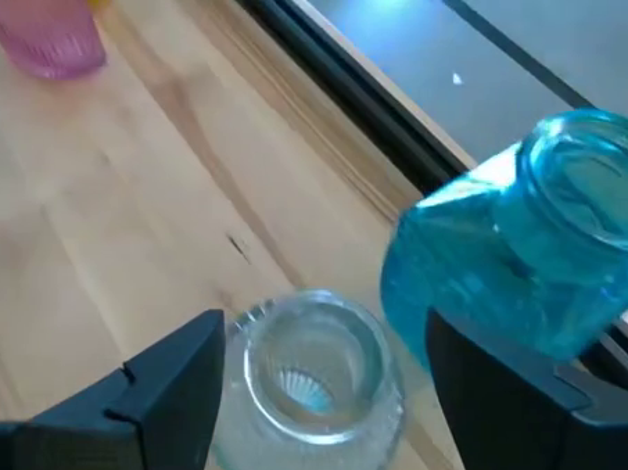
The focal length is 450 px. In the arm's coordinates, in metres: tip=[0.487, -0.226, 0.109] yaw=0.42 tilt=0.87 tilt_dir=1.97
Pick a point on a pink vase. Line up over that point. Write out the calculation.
Pink vase: pixel (43, 28)
Spot straight below the gripper: (299, 412)
Error right in the picture ≈ -0.153 m
Error up in the picture ≈ 0.210 m
Picture right, in the arm's axes = (cos(yaw), sin(yaw)) = (cos(0.42), sin(0.42)) = (0.913, 0.408)
Picture up, in the arm's axes = (-sin(yaw), cos(yaw)) = (-0.408, 0.913)
Move = error right × picture right + error up × picture up = -0.153 × (0.913, 0.408) + 0.210 × (-0.408, 0.913) = (-0.225, 0.129) m
New position = tip + move = (0.487, -0.226) + (-0.225, 0.129) = (0.262, -0.097) m
Distance to move = √((-0.225)² + 0.129²) = 0.259 m
Lined up to begin with (within 0.02 m)? 0.259 ≥ 0.02, so no
